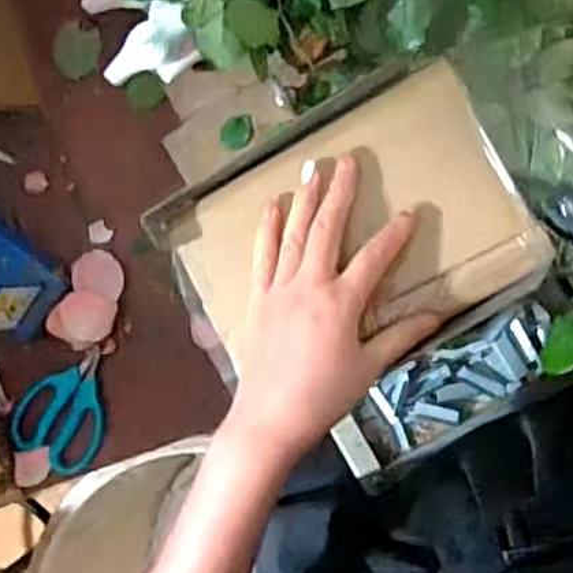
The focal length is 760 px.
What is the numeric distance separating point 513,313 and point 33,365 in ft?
1.337

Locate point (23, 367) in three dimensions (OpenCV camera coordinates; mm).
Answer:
(-224, 68, 682)

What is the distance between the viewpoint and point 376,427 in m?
0.635

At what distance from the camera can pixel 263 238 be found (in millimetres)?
485

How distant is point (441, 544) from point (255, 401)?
0.132m

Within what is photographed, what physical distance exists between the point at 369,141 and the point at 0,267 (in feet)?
1.140

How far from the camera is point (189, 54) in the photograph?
0.600 m

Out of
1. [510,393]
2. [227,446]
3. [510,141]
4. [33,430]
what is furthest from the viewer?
[33,430]

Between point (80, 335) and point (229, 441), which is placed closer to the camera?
point (229, 441)

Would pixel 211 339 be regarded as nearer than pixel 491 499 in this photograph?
No

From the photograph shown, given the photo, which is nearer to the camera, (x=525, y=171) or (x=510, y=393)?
(x=525, y=171)

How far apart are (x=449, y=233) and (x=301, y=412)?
14.4cm

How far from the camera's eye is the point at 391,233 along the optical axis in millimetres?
460

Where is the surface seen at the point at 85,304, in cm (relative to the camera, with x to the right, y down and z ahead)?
(-17.0, 1.4, 66.7)

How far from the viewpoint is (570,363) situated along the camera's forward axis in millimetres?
495

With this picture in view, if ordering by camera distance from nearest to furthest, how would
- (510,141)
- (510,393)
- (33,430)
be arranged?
(510,141) < (510,393) < (33,430)

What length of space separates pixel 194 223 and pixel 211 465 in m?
0.157

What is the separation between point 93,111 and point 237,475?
0.391m

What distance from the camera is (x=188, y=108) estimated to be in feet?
2.073

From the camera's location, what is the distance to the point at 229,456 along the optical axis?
0.431 m

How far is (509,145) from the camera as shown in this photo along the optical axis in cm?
47.7

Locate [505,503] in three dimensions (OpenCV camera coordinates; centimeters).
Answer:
(12.4, 12.3, 43.3)

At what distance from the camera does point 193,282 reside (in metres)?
0.504
